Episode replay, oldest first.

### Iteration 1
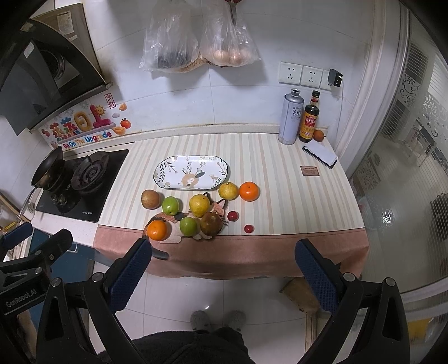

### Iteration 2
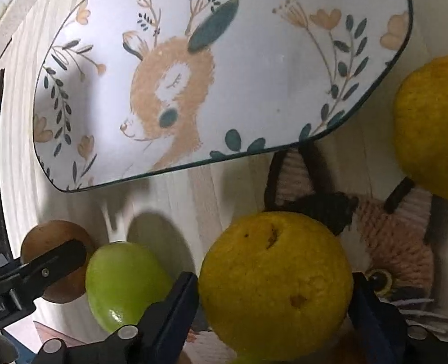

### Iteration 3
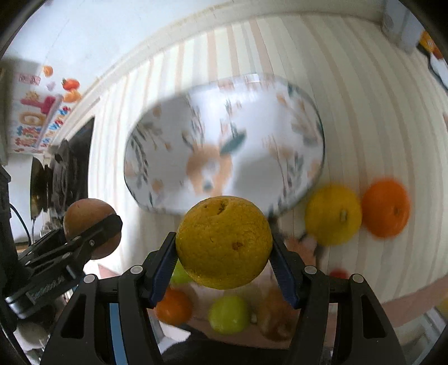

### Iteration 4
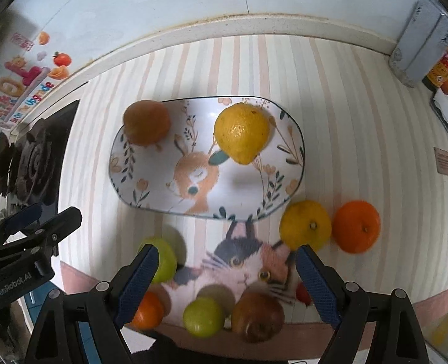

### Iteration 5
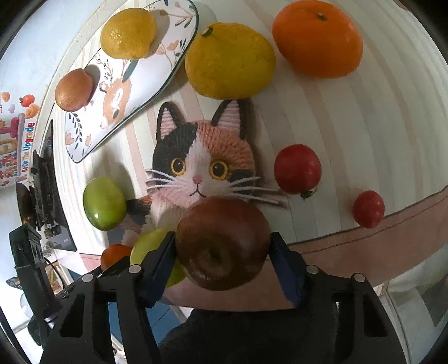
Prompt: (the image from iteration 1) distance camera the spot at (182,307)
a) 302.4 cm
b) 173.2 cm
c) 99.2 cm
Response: c

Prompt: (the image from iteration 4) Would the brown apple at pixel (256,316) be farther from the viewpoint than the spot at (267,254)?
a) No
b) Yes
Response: a

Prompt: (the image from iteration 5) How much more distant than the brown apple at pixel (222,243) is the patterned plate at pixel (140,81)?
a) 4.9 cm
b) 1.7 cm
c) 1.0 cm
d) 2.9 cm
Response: a

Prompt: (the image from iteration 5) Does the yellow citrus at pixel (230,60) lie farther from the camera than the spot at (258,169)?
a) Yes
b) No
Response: b

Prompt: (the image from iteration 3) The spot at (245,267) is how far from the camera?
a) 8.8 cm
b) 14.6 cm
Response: a

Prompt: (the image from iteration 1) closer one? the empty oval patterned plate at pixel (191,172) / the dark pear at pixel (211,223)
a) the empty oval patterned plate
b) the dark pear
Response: b

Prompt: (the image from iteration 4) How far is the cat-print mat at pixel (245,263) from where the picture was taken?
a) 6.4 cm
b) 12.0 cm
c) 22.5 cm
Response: c

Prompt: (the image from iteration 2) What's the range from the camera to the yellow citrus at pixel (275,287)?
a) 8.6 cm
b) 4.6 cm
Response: a

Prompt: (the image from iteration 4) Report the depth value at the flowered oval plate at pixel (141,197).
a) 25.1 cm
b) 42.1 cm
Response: a

